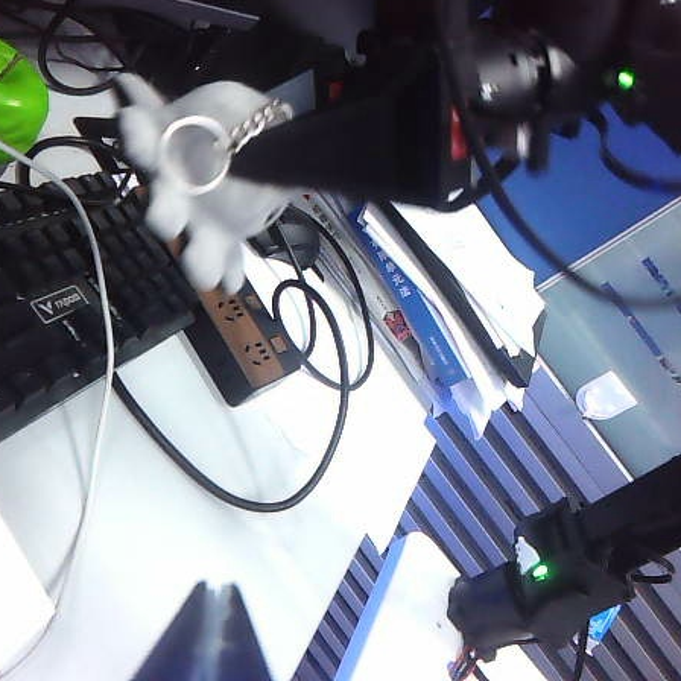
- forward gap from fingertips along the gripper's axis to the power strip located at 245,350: 39.9 cm
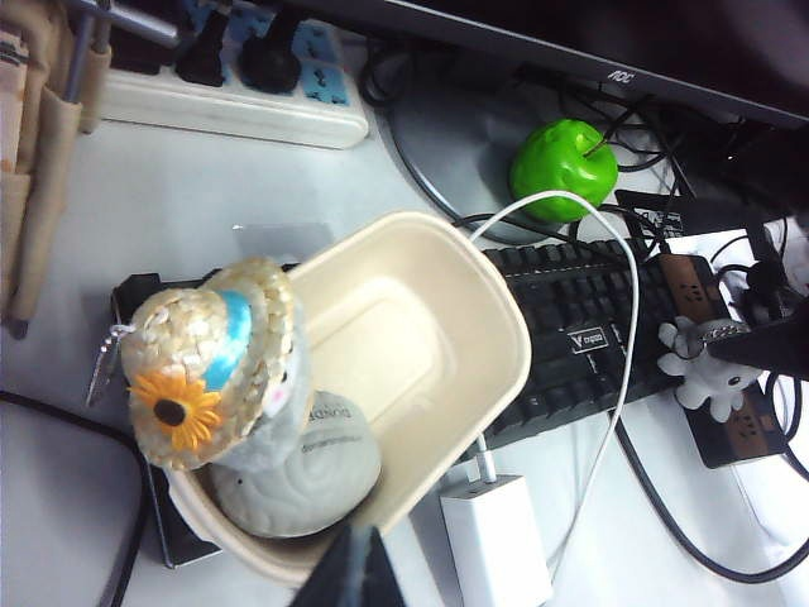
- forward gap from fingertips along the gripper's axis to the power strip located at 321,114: 33.7 cm
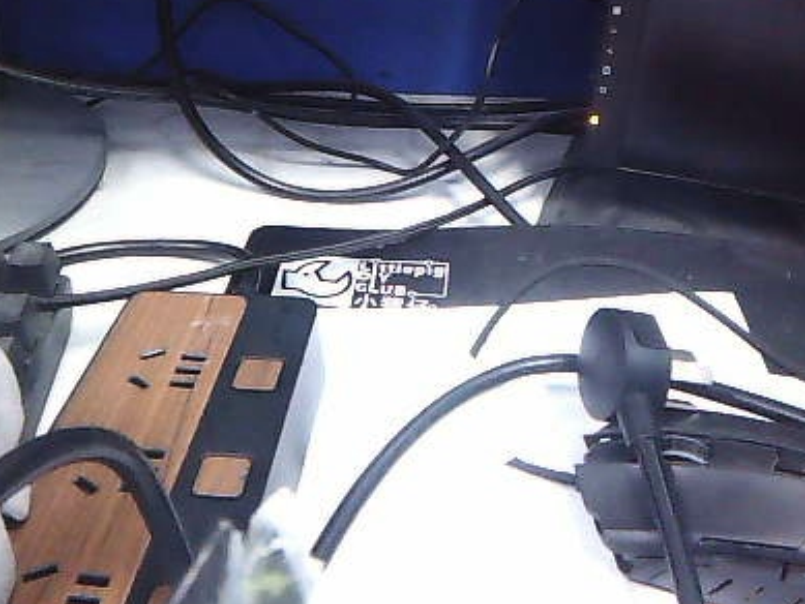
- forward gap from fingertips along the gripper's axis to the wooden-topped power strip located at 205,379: 15.4 cm
